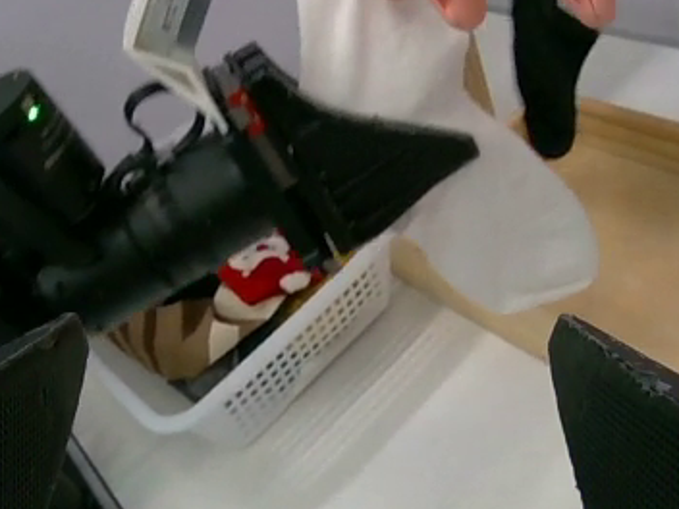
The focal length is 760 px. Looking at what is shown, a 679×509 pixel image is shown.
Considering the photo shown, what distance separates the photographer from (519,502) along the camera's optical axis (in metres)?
0.510

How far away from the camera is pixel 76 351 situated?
0.145m

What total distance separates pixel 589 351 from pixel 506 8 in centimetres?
91.0

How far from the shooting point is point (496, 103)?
0.827 meters

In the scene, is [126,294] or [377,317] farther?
[377,317]

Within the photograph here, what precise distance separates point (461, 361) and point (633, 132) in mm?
260

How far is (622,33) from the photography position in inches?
33.29

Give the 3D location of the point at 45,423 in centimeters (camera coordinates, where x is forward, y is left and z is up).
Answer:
(12.9, 5.0, -2.9)

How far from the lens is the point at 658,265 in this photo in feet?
1.965

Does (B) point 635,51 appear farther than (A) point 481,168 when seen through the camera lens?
Yes

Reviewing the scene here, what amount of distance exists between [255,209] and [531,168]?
147 millimetres

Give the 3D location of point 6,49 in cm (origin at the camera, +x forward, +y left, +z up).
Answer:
(74.7, 33.5, 20.7)

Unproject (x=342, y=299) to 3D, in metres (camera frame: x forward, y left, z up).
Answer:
(0.589, -0.002, -0.035)

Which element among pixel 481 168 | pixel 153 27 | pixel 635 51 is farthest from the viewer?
pixel 635 51

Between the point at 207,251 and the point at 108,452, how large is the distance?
1.317 feet

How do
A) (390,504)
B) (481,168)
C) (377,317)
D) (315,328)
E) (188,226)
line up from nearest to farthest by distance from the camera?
(188,226) → (481,168) → (390,504) → (315,328) → (377,317)

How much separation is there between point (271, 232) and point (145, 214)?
0.056 meters

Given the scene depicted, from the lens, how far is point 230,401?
0.551 metres

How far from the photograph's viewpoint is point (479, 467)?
53.8 cm

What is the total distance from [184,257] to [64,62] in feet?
1.774

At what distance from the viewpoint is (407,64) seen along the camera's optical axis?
0.351 meters

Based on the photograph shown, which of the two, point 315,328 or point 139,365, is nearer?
point 315,328

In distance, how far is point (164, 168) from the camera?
33.5 cm
